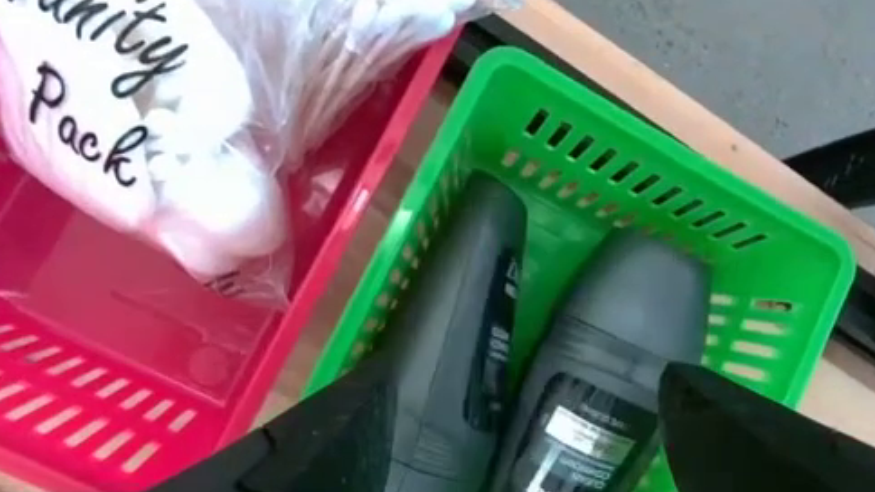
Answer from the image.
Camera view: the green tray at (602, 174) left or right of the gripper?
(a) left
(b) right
b

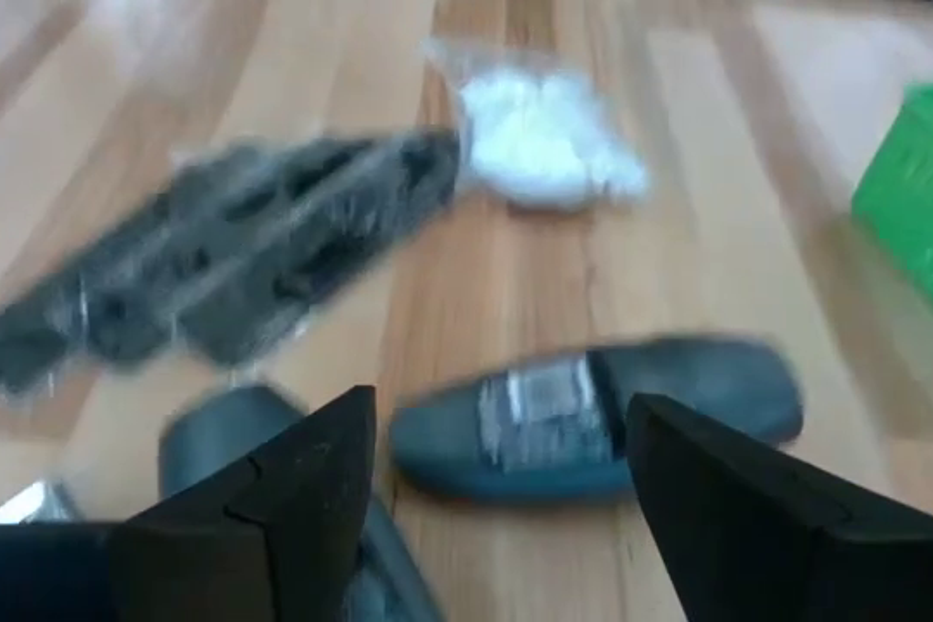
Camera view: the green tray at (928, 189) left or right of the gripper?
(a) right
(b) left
a

